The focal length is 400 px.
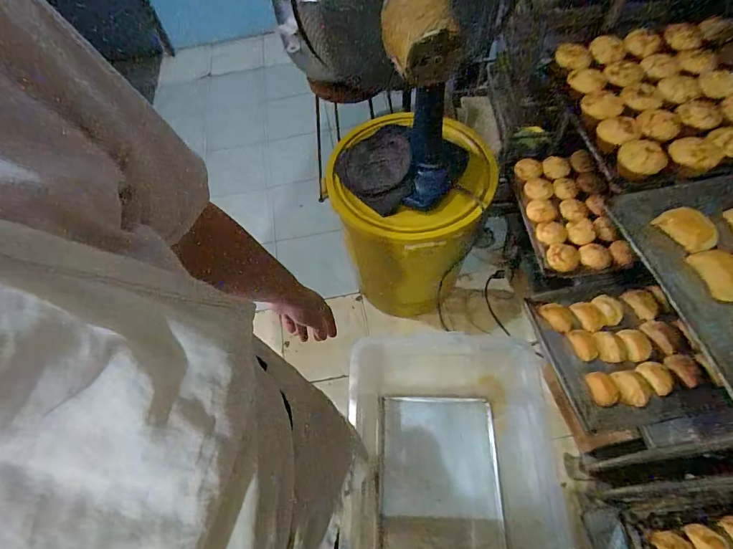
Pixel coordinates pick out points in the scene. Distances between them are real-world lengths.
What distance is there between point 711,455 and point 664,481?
10.2 centimetres

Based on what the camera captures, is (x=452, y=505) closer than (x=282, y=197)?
Yes

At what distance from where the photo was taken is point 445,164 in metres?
1.018

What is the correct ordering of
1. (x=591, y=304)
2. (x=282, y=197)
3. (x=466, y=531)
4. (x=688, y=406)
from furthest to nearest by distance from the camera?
(x=282, y=197) > (x=466, y=531) > (x=591, y=304) > (x=688, y=406)

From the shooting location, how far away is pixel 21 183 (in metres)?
0.139

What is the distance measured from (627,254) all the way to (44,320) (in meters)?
0.981

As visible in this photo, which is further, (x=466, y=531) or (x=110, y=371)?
(x=466, y=531)

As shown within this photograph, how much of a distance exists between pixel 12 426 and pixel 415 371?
1101 millimetres

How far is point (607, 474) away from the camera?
1.017 metres

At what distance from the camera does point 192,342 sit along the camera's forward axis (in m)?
0.189

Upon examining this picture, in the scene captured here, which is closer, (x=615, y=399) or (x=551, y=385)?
(x=615, y=399)

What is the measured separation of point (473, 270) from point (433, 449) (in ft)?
2.147

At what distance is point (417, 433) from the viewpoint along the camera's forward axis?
3.895 ft

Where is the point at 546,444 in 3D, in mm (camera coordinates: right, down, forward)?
(489, 461, 1091)

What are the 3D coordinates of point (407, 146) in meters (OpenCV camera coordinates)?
(0.103, -0.326, 1.022)

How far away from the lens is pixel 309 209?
167.4 cm

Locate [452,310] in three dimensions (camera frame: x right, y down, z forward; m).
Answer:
(0.311, 0.130, 1.442)

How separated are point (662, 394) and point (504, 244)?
0.727m

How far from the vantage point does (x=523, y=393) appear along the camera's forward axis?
1168 mm

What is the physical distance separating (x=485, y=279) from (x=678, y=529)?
2.843ft

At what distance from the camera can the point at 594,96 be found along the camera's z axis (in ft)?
2.320

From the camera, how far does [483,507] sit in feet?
3.582

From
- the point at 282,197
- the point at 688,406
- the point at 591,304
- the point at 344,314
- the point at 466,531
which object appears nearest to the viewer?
the point at 688,406
